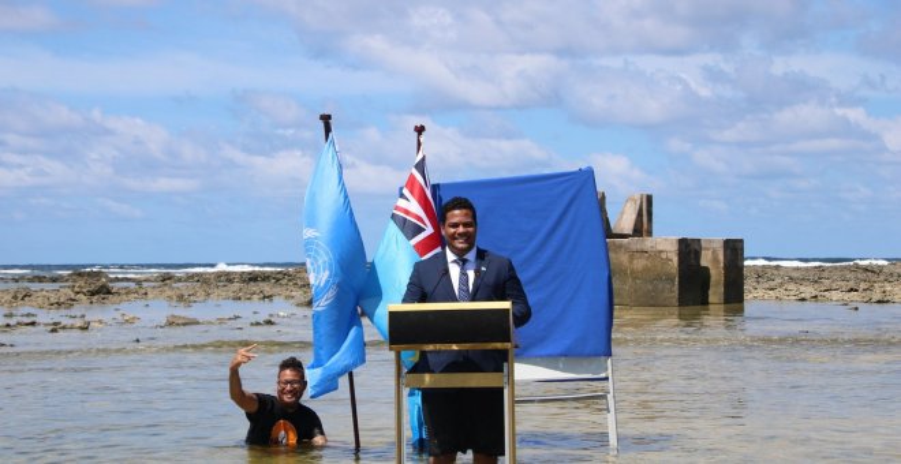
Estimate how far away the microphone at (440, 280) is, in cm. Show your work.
Edges: (445, 268), (445, 293)
Real size parallel to the image plane: about 13.3 cm
Size in the image = 293 - 268 = 25 px
Focal length: about 1390 px
Distance from the camera = focal length * real size / size in the image = 1390 * 13.3 / 25 = 739.5 cm
